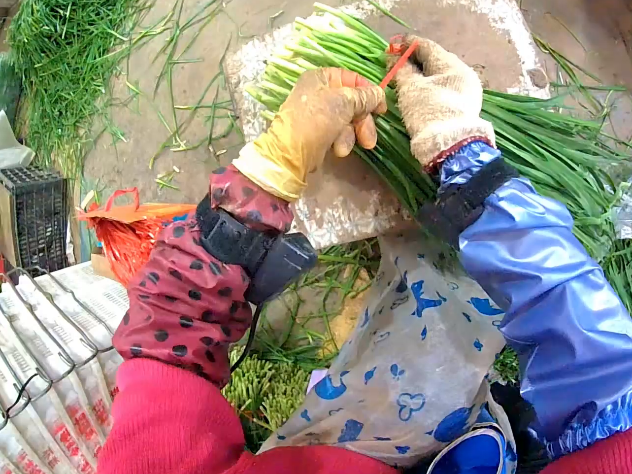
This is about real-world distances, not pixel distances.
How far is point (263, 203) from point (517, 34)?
1.302ft

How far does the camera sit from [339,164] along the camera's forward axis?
374 millimetres

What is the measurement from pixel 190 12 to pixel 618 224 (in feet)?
3.82

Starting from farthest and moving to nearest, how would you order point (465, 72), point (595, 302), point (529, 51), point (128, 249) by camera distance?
point (128, 249)
point (529, 51)
point (465, 72)
point (595, 302)

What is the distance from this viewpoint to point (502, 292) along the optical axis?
0.660 feet

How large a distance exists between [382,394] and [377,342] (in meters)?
0.07

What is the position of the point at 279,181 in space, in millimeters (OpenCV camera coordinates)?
(-27, -41, 222)

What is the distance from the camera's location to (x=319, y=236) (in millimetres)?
405

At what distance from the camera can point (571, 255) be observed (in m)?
0.16

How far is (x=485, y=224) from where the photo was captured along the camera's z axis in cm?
21.0

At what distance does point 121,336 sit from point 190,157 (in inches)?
25.52

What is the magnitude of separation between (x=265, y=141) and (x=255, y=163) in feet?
0.06

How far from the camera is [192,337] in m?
0.22

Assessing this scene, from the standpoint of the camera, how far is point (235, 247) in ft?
0.75

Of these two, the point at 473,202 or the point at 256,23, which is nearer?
the point at 473,202

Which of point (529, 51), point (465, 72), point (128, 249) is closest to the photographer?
point (465, 72)

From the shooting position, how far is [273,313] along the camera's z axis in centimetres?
81.7

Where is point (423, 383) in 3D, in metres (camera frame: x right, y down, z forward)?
(0.083, 0.119, 0.211)

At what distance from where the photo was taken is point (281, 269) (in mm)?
240

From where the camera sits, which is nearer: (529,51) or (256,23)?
(529,51)

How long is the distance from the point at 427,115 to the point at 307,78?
105 millimetres

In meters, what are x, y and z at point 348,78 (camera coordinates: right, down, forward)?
(0.026, -0.137, 0.235)
